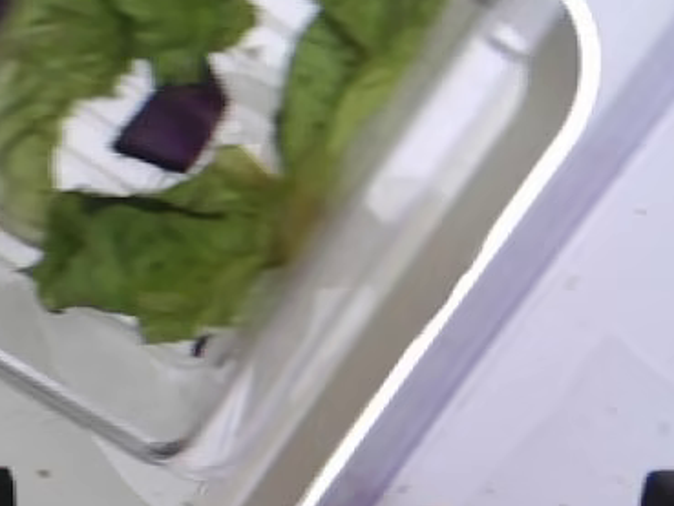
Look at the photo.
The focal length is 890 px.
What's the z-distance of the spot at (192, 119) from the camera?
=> Its depth is about 227mm.
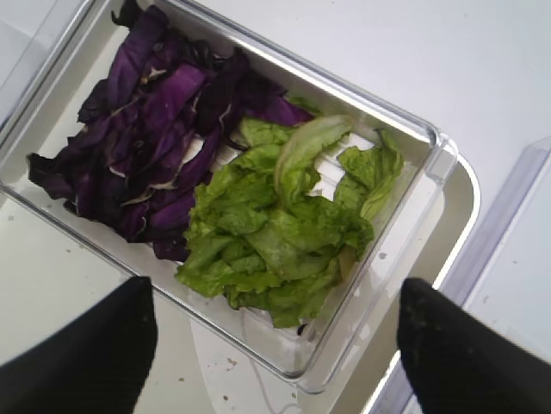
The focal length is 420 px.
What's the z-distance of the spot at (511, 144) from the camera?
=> Its depth is about 243mm.
